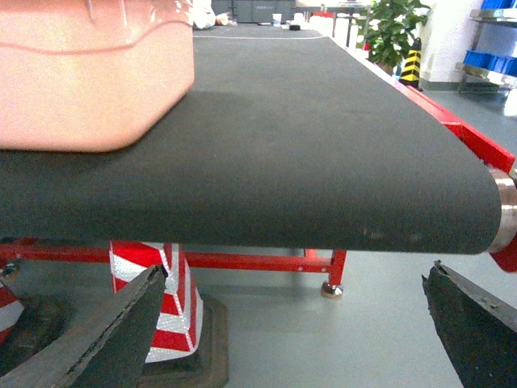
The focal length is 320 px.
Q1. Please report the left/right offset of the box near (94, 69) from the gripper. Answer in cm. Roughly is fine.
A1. left by 16 centimeters

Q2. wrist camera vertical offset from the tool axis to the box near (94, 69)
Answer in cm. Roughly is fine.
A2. up by 3 centimeters

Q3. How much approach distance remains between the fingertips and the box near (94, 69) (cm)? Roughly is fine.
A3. 21 centimeters

